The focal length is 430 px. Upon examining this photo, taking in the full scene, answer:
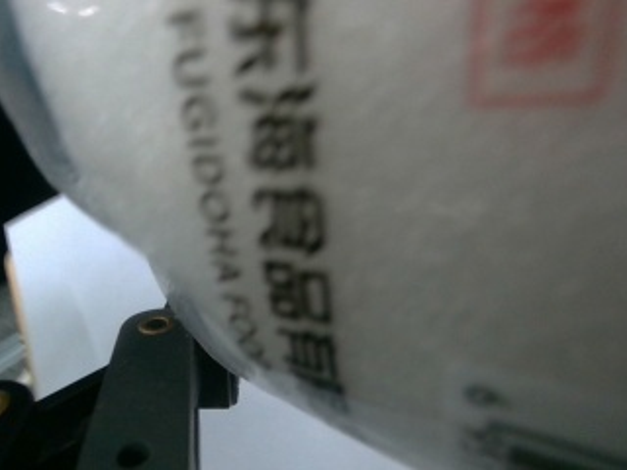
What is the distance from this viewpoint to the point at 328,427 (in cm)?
19.0

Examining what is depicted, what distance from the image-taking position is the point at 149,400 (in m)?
0.065

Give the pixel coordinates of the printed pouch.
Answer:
(449, 196)

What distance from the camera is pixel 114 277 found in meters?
0.276

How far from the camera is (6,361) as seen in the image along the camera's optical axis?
109.3 cm

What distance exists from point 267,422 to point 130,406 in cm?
14.6

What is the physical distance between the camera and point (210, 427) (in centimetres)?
19.8

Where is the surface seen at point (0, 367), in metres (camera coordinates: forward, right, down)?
(1.081, -0.854, 0.362)

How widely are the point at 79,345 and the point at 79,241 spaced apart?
0.096 meters

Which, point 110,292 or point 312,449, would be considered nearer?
point 312,449

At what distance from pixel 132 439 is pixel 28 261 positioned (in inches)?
12.32

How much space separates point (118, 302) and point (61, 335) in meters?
0.039

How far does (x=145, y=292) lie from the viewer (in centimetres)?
26.1

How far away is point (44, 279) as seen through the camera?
287mm

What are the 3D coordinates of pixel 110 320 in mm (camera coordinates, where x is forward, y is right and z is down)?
(252, -125, 53)

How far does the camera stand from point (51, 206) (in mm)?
343
